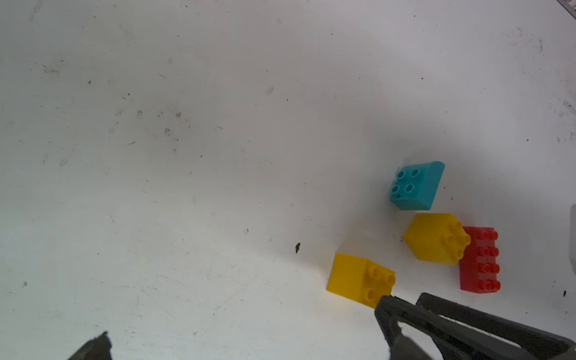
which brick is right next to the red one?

a yellow brick is right up against the red one.

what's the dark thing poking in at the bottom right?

it looks like the gripper's black fingers.

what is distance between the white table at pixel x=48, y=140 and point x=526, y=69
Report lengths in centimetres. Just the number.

58

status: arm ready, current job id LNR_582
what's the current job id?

LNR_582

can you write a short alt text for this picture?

a few colourful toy bricks on a scuffed white surface, with a dark gripper reaching in from the corner.

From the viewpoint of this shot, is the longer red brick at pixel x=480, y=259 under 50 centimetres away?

yes

